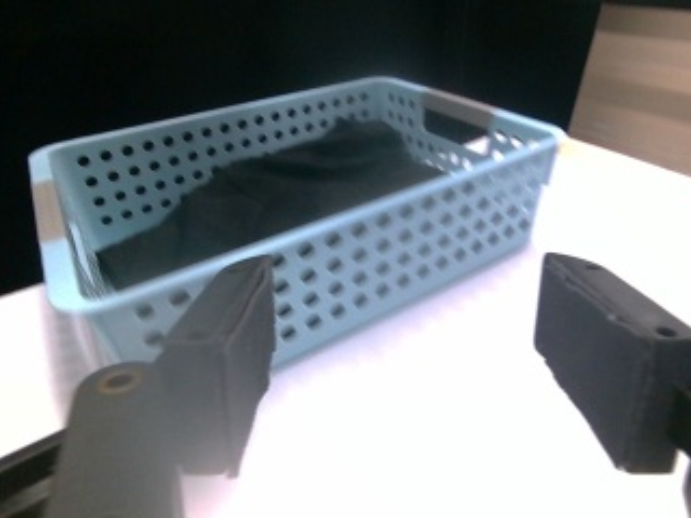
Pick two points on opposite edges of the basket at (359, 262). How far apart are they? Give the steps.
True span ≈ 28.1 cm
Opposite edges: (46, 278), (549, 173)
Apparent span = sqrt((549 - 46)^2 + (278 - 173)^2) = 514 px
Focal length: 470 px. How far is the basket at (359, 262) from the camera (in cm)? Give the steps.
Depth = focal length * true span / apparent span = 470 * 28.1 / 514 = 25.7 cm
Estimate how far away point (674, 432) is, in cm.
7.0
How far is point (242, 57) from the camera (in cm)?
105.5
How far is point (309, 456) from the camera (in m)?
0.212
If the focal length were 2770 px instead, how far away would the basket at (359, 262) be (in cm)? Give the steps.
Depth = focal length * true span / apparent span = 2770 * 28.1 / 514 = 151.4 cm
